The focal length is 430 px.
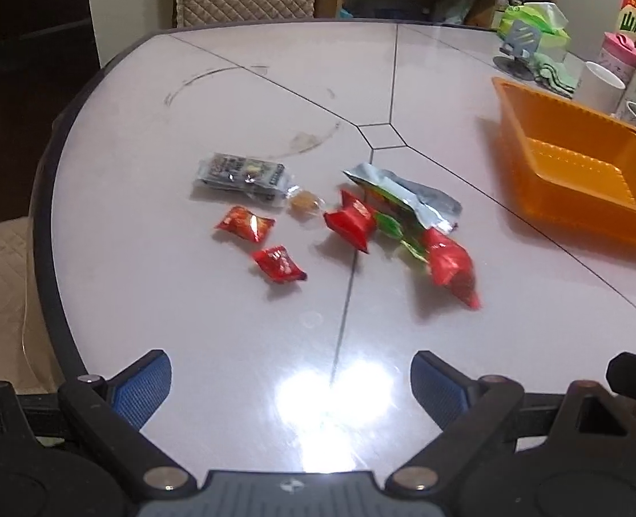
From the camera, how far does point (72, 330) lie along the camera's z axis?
28.6 cm

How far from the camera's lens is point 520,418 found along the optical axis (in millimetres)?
85

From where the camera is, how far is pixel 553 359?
32.0cm

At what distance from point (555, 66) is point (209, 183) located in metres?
0.67

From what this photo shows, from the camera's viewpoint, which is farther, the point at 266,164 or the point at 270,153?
the point at 270,153

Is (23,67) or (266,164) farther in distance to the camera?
(23,67)

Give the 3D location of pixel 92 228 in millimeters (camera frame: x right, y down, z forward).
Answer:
(-204, -27, 348)

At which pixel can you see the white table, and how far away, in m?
(200, 119), 0.461 m

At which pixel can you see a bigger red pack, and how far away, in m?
(450,265), 0.315 m

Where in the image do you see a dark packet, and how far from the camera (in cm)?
(241,173), 37.5 cm

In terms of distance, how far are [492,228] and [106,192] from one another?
38.6cm

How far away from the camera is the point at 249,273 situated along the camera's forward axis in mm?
338

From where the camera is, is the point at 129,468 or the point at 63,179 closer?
the point at 129,468

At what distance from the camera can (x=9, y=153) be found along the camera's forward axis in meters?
1.42

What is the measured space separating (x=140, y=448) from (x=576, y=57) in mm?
1172

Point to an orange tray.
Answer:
[519,131]

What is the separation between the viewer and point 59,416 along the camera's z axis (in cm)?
8.0

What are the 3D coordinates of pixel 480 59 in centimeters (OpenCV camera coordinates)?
(30.4, -36.3, 68.4)

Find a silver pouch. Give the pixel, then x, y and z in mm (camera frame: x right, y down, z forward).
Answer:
(408,193), at (83, -59, 381)

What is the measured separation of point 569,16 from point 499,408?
5.645 ft

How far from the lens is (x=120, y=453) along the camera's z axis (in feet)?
0.21

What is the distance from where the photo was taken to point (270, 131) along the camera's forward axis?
0.46m
